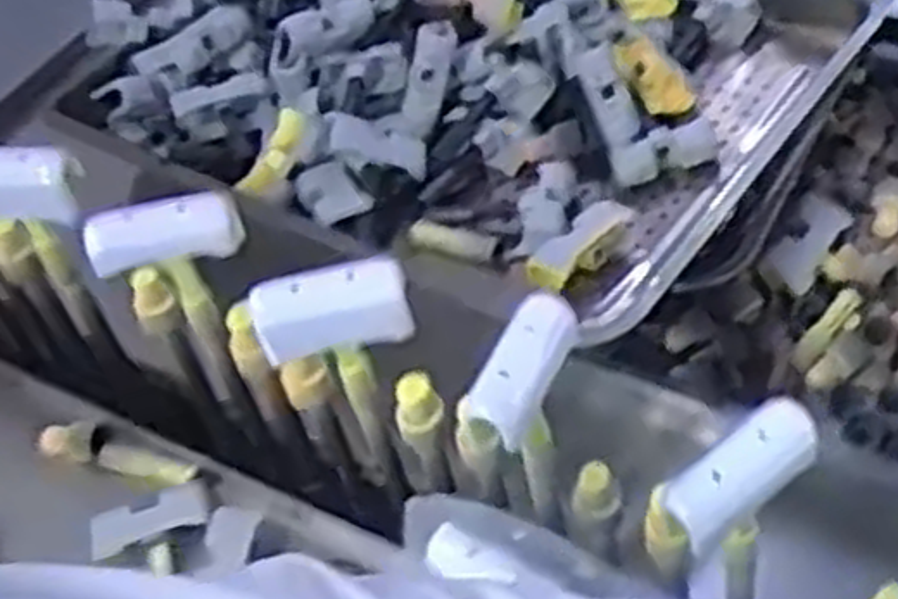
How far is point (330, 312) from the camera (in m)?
0.63
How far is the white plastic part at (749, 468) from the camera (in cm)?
55.5
